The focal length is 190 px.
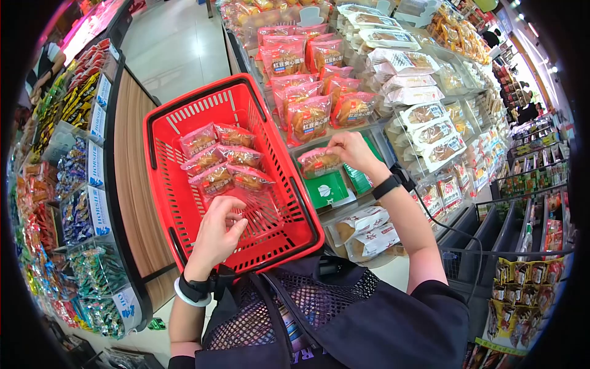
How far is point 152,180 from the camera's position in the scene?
0.342 m

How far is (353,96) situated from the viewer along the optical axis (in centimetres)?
43.7

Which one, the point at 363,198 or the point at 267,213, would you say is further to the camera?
the point at 267,213

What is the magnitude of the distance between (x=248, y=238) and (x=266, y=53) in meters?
0.564

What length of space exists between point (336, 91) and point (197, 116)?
0.405 m

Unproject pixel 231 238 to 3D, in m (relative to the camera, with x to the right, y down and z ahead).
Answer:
(-0.097, 0.089, 0.272)

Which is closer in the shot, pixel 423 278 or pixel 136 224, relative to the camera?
pixel 423 278

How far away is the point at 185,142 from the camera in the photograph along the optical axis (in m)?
0.504

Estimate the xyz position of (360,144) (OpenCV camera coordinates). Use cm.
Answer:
(13.4, -7.3, 36.6)

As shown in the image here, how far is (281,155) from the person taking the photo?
0.410 m

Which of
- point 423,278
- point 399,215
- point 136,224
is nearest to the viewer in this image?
point 423,278

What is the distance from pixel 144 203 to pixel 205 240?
795 millimetres

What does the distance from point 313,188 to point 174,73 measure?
5.730ft

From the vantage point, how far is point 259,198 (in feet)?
2.031

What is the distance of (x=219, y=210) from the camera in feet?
0.915

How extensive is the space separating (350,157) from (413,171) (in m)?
0.255

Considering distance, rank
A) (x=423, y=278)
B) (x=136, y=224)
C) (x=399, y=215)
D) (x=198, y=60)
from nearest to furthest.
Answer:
(x=423, y=278) < (x=399, y=215) < (x=136, y=224) < (x=198, y=60)

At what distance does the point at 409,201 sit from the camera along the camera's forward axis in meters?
0.302

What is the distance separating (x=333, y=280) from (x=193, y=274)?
0.241 metres

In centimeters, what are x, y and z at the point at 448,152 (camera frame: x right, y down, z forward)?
(46.1, -8.6, 42.6)

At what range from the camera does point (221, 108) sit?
495 millimetres

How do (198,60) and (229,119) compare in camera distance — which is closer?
(229,119)

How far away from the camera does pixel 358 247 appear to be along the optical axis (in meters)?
0.474
